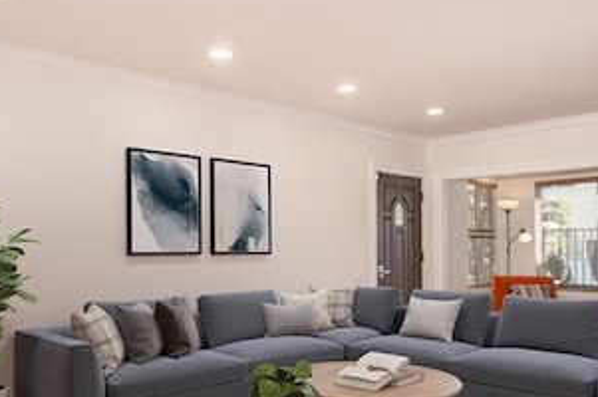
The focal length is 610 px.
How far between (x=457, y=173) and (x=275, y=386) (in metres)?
4.88

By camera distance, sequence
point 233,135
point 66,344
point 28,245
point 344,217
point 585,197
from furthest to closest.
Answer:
point 585,197, point 344,217, point 233,135, point 28,245, point 66,344

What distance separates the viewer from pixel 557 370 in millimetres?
3771

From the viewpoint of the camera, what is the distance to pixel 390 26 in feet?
12.2

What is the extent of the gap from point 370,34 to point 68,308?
2734 millimetres

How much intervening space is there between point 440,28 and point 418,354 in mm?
2262

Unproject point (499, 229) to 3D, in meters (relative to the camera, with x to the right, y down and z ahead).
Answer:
(2.97, 0.49, 9.20)

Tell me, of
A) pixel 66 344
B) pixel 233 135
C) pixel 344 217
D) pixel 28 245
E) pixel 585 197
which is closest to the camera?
pixel 66 344

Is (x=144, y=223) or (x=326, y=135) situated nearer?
(x=144, y=223)

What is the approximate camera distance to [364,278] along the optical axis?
6.46 meters

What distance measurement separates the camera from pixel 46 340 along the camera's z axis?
11.3ft

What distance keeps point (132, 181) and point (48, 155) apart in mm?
646

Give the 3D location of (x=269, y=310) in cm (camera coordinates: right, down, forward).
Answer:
(-25, 93, 488)

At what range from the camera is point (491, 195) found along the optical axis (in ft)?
30.4

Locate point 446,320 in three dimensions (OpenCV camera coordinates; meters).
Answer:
(1.15, 0.98, 4.78)

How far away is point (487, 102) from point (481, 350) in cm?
230

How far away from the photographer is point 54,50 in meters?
4.07

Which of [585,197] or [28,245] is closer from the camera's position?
[28,245]

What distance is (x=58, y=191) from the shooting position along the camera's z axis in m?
4.16

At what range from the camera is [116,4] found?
10.9ft

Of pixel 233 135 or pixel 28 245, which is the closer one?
pixel 28 245

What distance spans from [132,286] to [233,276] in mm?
1010

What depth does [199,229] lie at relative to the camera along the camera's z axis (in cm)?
498
